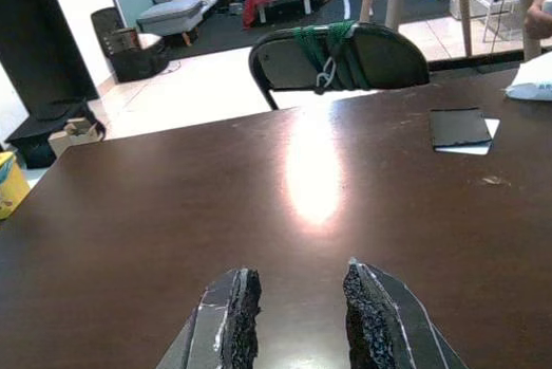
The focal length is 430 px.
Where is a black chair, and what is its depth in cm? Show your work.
Location: (340, 56)
Endpoints: (250, 73), (416, 46)
Size in the image = √((416 − 250)² + (73 − 46)²) = 168 px
Real size ≈ 35.3 cm
Distance = focal length × real size / size in the image = 430 × 35.3 / 168 = 90.4 cm
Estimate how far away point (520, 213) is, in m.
0.355
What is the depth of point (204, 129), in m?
0.615
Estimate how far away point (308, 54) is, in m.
0.855
